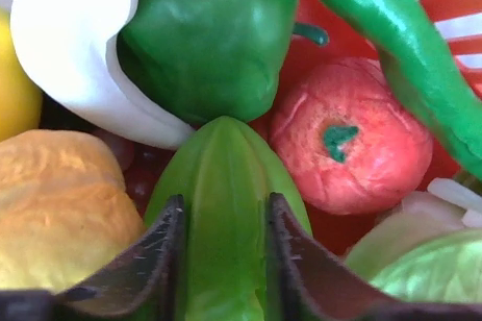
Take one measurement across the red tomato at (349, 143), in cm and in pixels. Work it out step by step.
Actual span ≈ 5.6 cm
Endpoints: (303, 79), (395, 205)
Span in the image = √((395 - 303)² + (205 - 79)²) = 156 px
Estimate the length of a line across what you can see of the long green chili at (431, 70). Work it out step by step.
Actual span ≈ 2.3 cm
Endpoints: (398, 98), (451, 54)
Span in the image = √((451 - 398)² + (98 - 54)²) = 69 px
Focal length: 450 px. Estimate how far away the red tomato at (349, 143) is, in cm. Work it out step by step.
Distance from the camera = focal length × actual span / span in the image = 450 × 5.6 / 156 = 16.2 cm
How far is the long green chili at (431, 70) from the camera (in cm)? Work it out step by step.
Distance from the camera = focal length × actual span / span in the image = 450 × 2.3 / 69 = 15.0 cm
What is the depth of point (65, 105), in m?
0.137
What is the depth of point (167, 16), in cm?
13.3
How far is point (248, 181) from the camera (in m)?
0.136
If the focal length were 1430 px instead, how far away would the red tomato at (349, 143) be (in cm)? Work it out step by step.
Distance from the camera = focal length × actual span / span in the image = 1430 × 5.6 / 156 = 51.3 cm
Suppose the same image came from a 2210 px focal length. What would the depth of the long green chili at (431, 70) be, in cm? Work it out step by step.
Distance from the camera = focal length × actual span / span in the image = 2210 × 2.3 / 69 = 73.7 cm
